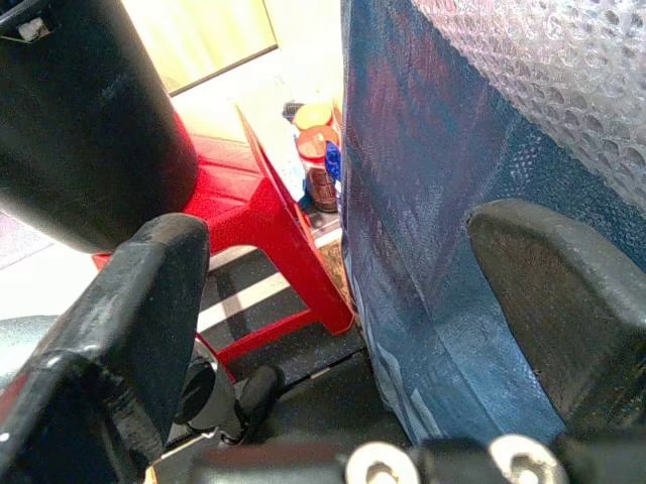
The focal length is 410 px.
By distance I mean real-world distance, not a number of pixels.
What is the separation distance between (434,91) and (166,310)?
207 mm

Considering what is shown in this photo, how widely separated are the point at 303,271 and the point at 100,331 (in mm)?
544

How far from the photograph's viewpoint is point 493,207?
3.63 inches

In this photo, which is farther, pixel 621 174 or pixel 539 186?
pixel 539 186

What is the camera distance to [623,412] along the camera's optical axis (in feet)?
0.200

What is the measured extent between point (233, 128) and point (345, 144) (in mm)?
224

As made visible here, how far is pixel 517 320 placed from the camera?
86 mm

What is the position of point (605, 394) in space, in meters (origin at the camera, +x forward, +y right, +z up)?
(0.063, 0.044, -0.025)

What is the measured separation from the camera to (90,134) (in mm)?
375

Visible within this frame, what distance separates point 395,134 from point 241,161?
10.75 inches

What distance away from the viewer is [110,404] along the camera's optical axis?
0.189 feet

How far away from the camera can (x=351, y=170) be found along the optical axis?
453 mm

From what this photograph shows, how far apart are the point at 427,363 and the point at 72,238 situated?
411 millimetres

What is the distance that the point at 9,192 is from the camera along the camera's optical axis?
0.384 m

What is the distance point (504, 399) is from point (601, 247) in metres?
0.227

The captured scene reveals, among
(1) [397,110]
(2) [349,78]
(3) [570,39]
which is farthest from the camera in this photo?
(2) [349,78]

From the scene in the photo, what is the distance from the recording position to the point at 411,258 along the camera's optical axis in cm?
34.1

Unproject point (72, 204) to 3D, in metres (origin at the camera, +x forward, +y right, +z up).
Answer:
(0.417, -0.260, 0.033)

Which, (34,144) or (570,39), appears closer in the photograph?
(570,39)

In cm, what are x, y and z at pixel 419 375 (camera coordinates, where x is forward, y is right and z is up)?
(37.9, 9.0, -13.1)

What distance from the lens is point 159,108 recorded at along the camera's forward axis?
1.445ft

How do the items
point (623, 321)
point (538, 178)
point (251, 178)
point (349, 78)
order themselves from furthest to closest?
point (251, 178) → point (349, 78) → point (538, 178) → point (623, 321)
